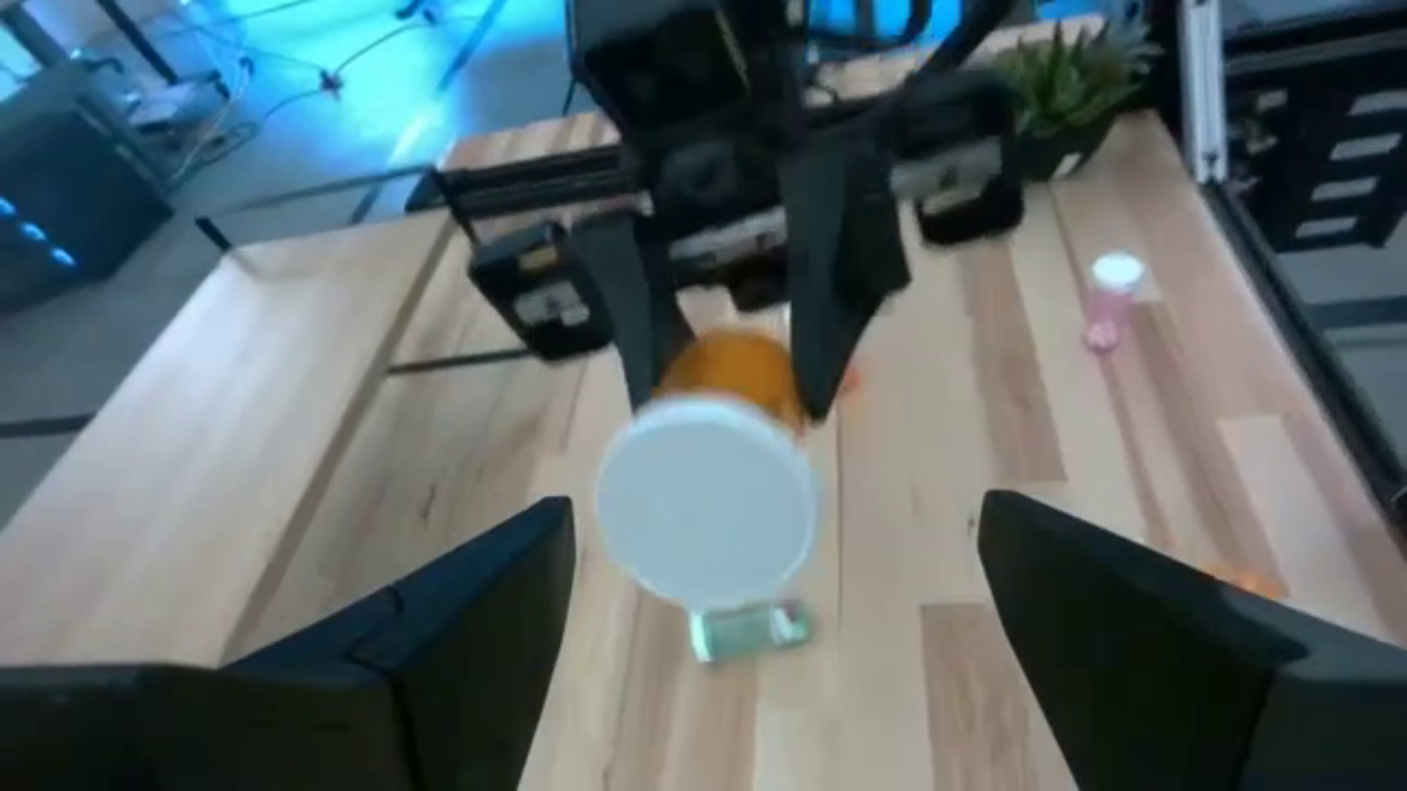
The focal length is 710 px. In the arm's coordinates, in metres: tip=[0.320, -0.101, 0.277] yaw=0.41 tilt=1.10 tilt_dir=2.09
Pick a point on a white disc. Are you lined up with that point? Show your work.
White disc: at (708, 506)
Where the gripper would land if lowered straight down: below the image
Offset right in the image ~ -0.015 m
Offset up in the image ~ 0.018 m
Image right, in the arm's axes = (cos(yaw), sin(yaw)) = (cos(0.41), sin(0.41)) = (0.917, 0.399)
Image up, in the arm's axes = (-sin(yaw), cos(yaw)) = (-0.399, 0.917)
Move = offset right * image right + offset up * image up = -0.015 * (0.917, 0.399) + 0.018 * (-0.399, 0.917) = (-0.021, 0.011) m
New position = tip + move = (0.320, -0.101) + (-0.021, 0.011) = (0.299, -0.090) m
Distance to move = sqrt((-0.021)**2 + 0.011**2) = 0.024 m
Lined up (within 0.02 m)? 0.024 >= 0.02, so no
